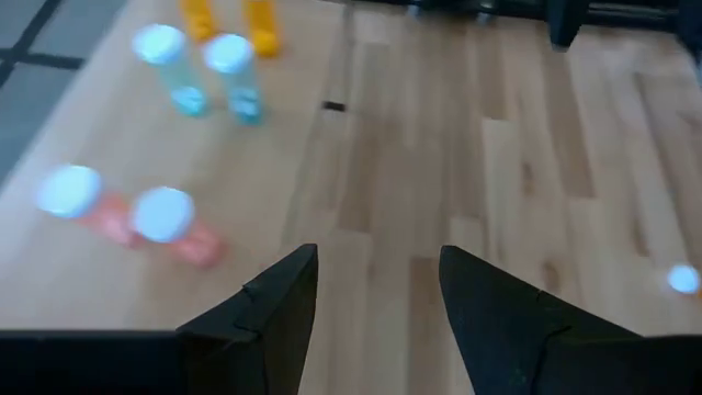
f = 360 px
Gripper pointing at the salmon bottle at (x=165, y=221) with under 0.05 m of offset from its axis? Yes or no?
No
